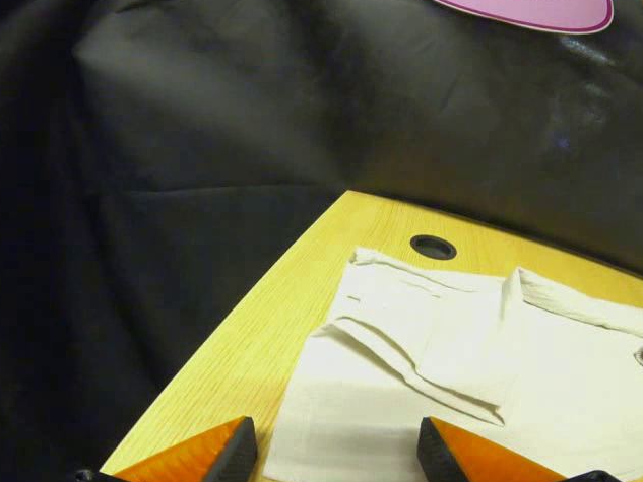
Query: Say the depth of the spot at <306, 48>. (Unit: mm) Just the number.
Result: 347
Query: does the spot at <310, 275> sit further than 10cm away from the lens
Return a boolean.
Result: True
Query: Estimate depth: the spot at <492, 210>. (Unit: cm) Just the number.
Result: 40.5
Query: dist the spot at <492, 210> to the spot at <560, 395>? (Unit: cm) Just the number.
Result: 31.1
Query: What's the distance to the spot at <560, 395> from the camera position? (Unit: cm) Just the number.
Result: 15.3
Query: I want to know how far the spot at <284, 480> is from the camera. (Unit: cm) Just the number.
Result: 11.1
